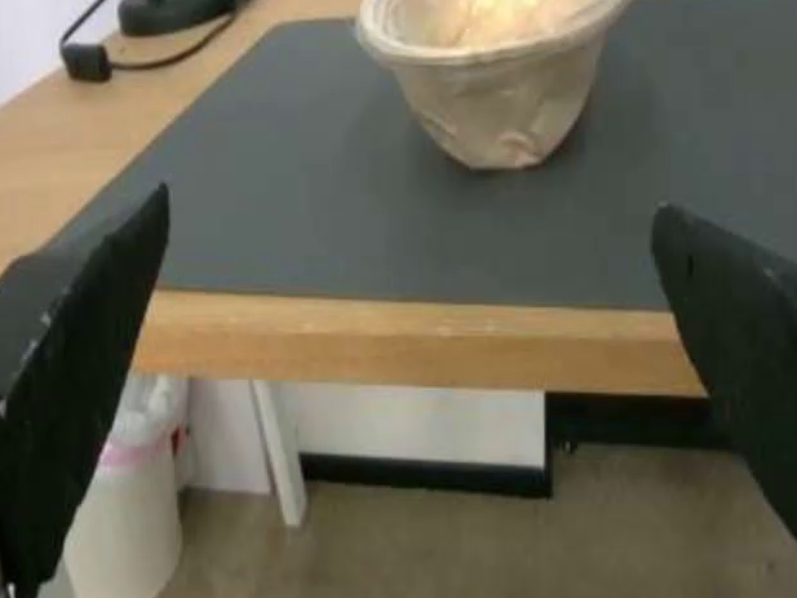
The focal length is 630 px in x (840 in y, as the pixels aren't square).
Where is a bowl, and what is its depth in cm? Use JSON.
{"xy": [496, 52], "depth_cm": 27.0}
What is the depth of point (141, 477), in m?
1.11
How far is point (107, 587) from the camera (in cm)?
113.3
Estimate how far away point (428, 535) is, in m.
1.19
